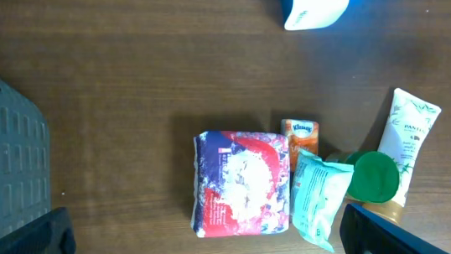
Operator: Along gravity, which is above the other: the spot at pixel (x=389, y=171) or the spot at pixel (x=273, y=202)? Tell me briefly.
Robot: The spot at pixel (x=389, y=171) is higher.
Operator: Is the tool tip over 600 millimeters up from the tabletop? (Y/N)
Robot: N
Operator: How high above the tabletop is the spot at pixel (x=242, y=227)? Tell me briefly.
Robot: Its height is 55 millimeters.
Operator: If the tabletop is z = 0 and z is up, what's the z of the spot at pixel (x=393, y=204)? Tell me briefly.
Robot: It's 44 millimeters up.
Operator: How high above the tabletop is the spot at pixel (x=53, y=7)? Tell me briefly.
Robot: It's 0 millimeters up.
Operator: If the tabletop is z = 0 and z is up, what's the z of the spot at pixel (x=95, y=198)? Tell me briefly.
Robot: It's 0 millimeters up.
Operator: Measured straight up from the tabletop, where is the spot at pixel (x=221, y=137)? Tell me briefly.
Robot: It's 53 millimeters up.
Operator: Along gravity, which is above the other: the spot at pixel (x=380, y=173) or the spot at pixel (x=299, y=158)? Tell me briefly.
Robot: It's the spot at pixel (x=380, y=173).
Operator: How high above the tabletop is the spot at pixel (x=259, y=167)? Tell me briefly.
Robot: It's 62 millimeters up.
